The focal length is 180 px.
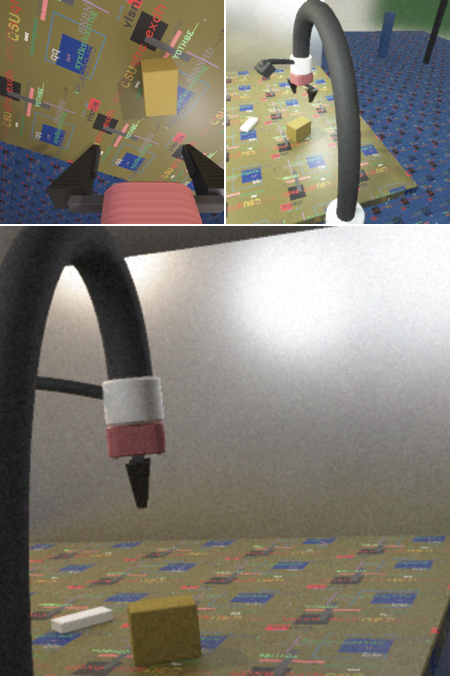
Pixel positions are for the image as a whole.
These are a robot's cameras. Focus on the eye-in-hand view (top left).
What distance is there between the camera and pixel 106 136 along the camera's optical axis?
14.48 inches

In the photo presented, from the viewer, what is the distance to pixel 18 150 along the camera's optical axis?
1468 mm

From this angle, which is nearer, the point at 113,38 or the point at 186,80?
the point at 113,38

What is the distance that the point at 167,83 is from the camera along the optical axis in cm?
22.8

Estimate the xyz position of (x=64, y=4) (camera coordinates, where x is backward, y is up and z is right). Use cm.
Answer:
(-24.4, 14.6, -6.4)

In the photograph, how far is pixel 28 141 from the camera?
400mm

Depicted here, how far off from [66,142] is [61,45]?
204 mm

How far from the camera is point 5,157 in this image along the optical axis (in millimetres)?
1534

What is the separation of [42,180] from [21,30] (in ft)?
5.44

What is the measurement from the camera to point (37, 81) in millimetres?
314

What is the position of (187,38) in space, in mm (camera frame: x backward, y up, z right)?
(-246, 106, 111)

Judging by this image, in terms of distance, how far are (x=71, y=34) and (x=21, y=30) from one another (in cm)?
7.5

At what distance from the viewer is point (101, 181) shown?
5.221 feet

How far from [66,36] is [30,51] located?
2.60 inches

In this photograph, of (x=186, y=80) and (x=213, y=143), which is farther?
(x=213, y=143)

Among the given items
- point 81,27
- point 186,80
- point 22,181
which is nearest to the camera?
point 81,27

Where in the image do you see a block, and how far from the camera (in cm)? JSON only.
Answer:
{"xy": [159, 86], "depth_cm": 23.1}

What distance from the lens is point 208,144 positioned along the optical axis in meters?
0.35
